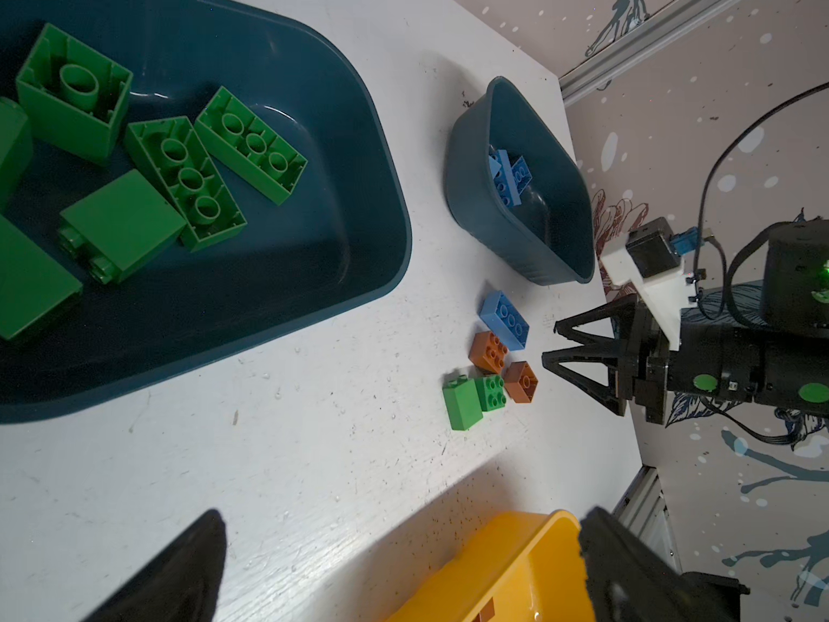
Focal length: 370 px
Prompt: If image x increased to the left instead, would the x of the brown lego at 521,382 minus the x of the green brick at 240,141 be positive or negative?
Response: Negative.

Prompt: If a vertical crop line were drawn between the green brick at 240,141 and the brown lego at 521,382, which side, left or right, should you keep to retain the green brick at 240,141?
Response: Left.

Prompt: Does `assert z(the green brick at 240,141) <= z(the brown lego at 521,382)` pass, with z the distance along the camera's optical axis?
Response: Yes.

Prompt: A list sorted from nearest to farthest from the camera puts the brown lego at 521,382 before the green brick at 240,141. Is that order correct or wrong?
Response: Wrong.

